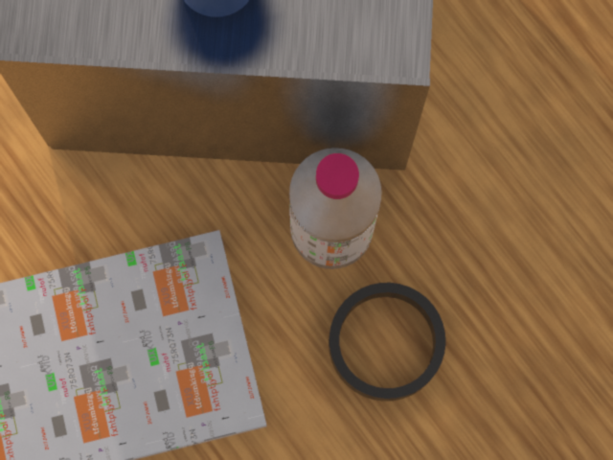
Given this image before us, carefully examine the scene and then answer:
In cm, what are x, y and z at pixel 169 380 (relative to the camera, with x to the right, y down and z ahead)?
(-10.9, 11.9, 114.9)

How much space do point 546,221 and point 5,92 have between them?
1.511ft

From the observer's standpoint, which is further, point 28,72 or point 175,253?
point 175,253

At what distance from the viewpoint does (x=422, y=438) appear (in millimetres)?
1155

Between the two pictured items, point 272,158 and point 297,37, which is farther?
point 272,158

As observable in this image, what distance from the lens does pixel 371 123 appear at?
1.068 meters

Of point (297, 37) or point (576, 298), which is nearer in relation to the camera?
point (297, 37)

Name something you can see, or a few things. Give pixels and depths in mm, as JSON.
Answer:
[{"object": "bottle", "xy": [333, 207], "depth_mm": 1031}]

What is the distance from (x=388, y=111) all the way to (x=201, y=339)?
0.828 ft

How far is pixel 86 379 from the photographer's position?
114.9 cm

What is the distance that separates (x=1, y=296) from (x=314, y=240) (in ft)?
0.873

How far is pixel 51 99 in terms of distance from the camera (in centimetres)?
105.7

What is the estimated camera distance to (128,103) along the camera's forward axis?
1.057 meters

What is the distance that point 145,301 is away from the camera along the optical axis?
1162 millimetres

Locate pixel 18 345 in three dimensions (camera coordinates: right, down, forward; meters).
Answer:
(-0.228, 0.092, 1.154)

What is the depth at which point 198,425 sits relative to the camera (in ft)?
3.747

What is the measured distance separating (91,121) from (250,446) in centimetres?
28.4

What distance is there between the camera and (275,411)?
115.9cm
